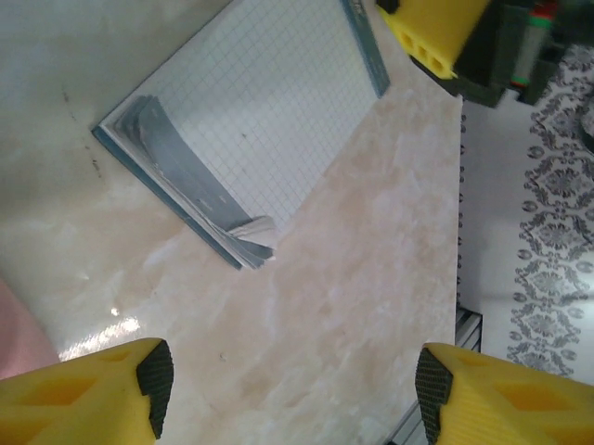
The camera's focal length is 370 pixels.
### so is the squared-paper notepad at pixel [250, 111] left of the tool tip or what
Options: Yes | No
Yes

### How far forward along the gripper's axis does the squared-paper notepad at pixel [250, 111] sit relative to the gripper's fingertips?
Options: 7.1 cm | 17.8 cm | 28.3 cm | 11.2 cm
11.2 cm

